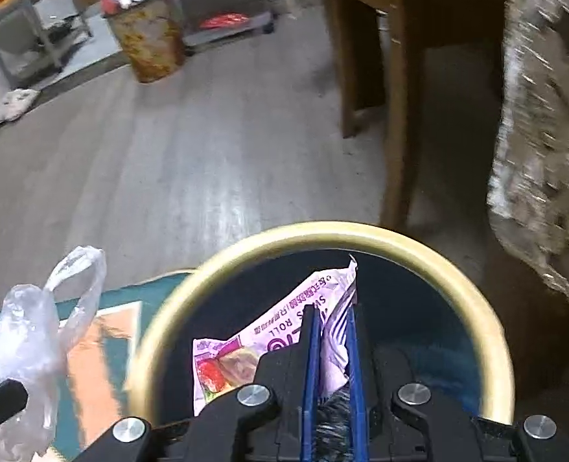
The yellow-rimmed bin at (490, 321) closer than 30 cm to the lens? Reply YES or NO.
YES
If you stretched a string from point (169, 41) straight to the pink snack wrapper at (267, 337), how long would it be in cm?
approx. 132.0 cm
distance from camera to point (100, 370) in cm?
approx. 31.2 cm
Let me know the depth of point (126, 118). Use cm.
approx. 112.9 cm
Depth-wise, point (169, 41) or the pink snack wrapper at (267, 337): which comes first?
the pink snack wrapper at (267, 337)
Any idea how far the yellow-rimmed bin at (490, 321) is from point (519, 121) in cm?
approx. 12.8 cm
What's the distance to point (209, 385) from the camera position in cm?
approx. 14.1 cm
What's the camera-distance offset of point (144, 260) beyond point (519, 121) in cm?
approx. 54.9 cm
